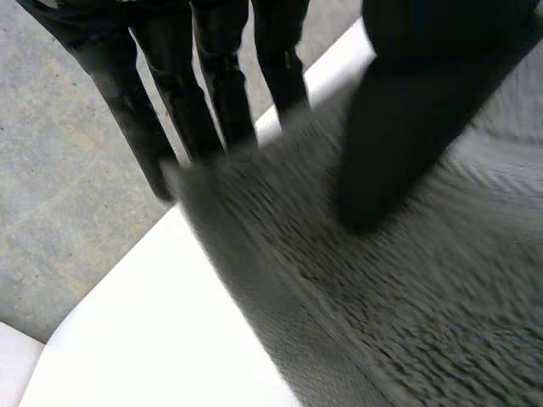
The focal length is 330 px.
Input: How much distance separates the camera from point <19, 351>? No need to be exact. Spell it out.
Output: seventeen inches
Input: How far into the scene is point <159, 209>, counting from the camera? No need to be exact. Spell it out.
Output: twenty inches
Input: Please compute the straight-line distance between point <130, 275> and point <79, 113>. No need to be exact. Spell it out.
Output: nine inches
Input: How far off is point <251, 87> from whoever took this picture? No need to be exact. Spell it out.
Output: twenty inches
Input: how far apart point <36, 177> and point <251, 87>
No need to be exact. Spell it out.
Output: thirteen inches
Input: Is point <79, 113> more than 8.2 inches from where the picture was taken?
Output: yes
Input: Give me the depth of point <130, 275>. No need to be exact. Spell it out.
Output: sixteen inches
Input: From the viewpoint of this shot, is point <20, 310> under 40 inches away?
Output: yes
